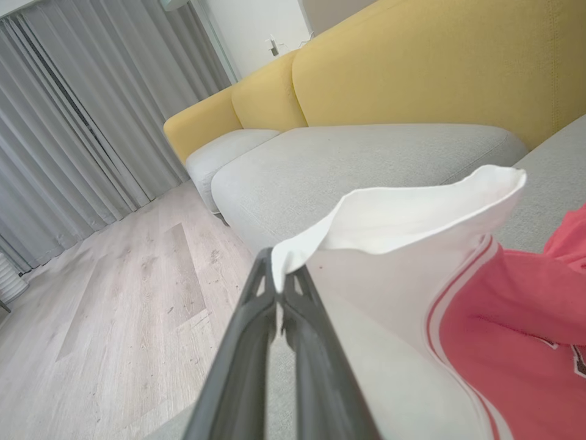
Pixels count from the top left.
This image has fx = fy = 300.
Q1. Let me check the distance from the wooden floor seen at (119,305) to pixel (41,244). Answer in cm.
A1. Approximately 236.5 centimetres

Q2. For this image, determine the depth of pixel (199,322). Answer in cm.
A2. Approximately 106.2 centimetres

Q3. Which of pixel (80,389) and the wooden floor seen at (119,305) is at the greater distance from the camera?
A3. The wooden floor seen at (119,305)

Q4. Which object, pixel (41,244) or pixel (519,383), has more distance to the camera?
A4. Pixel (41,244)

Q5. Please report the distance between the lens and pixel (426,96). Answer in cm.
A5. Approximately 84.7 centimetres

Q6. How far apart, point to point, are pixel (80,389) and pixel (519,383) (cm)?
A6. Approximately 133.8 centimetres

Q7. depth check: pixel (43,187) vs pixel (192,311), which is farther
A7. Pixel (43,187)

